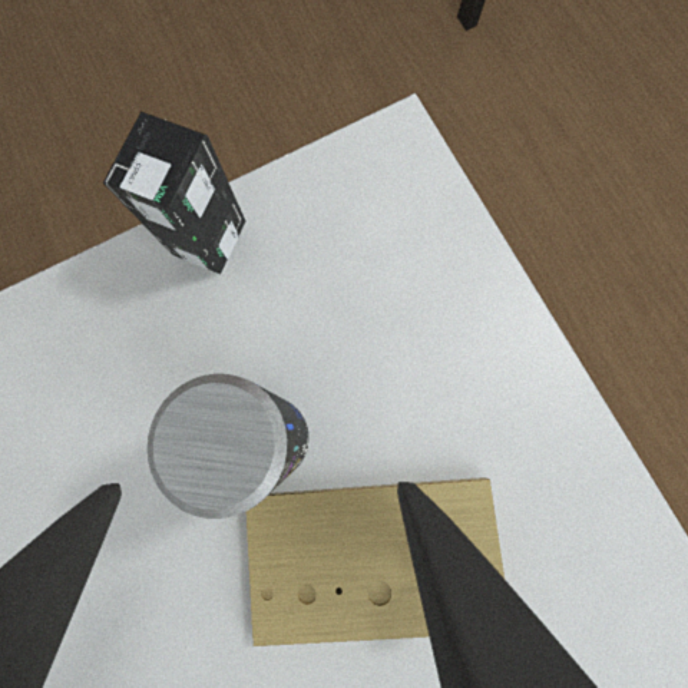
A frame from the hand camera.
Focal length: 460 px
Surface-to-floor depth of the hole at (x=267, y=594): 0.003 m
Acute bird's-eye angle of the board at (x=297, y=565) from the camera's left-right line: 5°
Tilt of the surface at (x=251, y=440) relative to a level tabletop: 0°
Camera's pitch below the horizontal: 79°
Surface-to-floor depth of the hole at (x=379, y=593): 0.003 m
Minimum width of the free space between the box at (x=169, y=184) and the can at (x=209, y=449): 0.091 m
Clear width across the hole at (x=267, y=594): 0.007 m
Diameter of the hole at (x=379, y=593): 0.014 m
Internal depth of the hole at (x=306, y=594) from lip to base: 0.004 m
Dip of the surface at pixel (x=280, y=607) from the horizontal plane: 0°
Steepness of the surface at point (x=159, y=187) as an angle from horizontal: 0°
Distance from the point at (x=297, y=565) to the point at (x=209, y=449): 0.145 m
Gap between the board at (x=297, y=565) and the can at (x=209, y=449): 0.008 m
